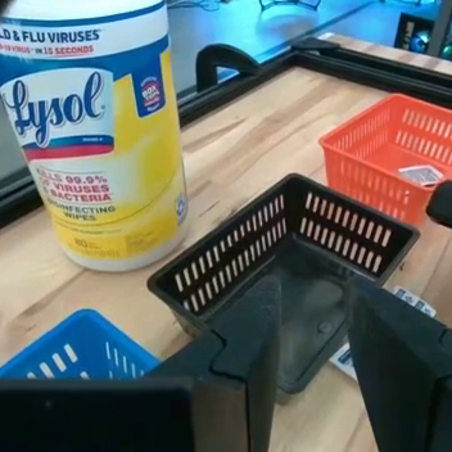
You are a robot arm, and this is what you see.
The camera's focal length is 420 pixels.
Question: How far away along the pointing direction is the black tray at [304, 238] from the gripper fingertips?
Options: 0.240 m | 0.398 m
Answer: 0.240 m

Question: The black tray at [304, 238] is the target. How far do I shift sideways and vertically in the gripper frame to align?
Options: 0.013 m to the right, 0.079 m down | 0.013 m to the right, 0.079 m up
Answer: 0.013 m to the right, 0.079 m down

